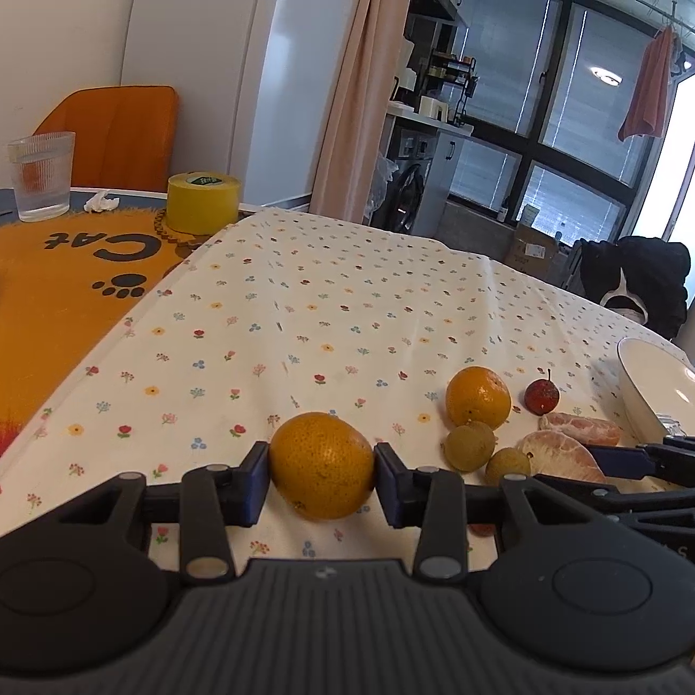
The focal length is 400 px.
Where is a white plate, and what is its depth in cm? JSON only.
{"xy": [656, 384], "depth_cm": 30.4}
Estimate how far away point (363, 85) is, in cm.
96.1
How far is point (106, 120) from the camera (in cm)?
77.1
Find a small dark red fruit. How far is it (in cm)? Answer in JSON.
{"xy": [543, 394], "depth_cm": 24.6}
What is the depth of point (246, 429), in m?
0.192
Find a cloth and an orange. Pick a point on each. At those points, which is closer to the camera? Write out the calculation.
Cloth: at (291, 315), depth ≈ 28.5 cm
Orange: at (321, 459), depth ≈ 12.9 cm
Depths: 12.9 < 28.5
Closer to the camera: orange
